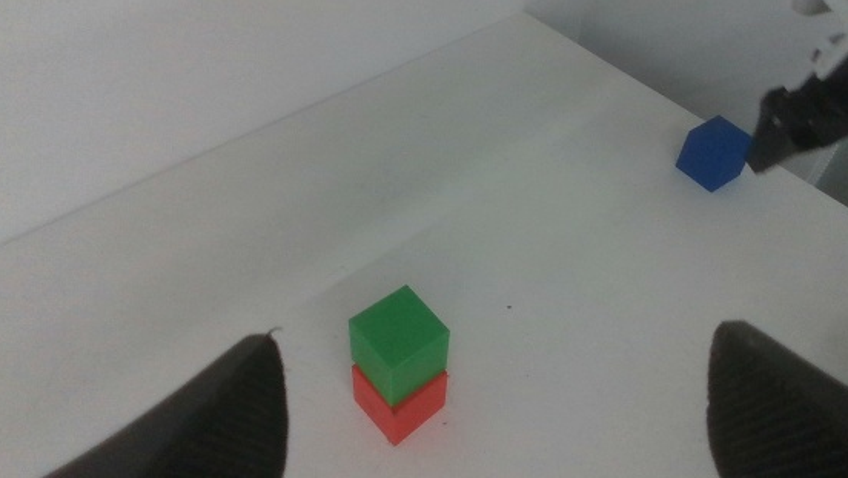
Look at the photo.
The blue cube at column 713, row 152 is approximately 67 millimeters in width.
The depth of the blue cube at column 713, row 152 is 714 millimeters.
